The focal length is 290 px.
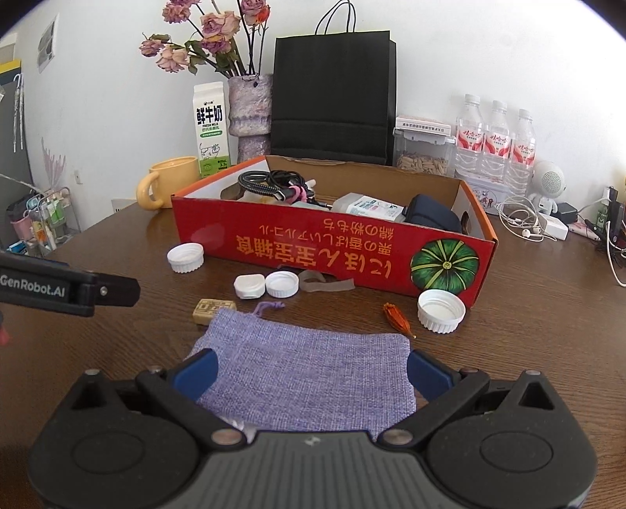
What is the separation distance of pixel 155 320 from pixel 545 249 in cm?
53.4

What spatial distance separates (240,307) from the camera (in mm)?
244

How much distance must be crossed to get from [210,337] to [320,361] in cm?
7.9

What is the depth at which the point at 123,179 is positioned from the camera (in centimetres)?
100.2

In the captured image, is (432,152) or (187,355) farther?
(432,152)

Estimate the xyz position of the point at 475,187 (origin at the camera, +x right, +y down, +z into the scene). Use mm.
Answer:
(294, -173, 451)

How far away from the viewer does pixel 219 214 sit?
0.900ft

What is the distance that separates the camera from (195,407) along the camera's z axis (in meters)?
0.066

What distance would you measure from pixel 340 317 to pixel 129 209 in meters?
0.484

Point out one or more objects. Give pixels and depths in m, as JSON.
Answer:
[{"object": "red box", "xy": [333, 250], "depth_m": 0.256}, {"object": "lilac pouch", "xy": [301, 371], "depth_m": 0.184}]

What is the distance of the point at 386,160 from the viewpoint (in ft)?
1.697

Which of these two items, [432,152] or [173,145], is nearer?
[432,152]

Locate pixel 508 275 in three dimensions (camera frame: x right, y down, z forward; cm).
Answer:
(23.1, -0.8, 29.0)

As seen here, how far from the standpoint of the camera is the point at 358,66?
17.04 inches

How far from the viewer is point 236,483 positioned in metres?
0.041

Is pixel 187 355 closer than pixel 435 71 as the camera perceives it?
Yes

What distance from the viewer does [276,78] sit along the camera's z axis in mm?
502

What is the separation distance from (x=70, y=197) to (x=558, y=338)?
6.832 ft
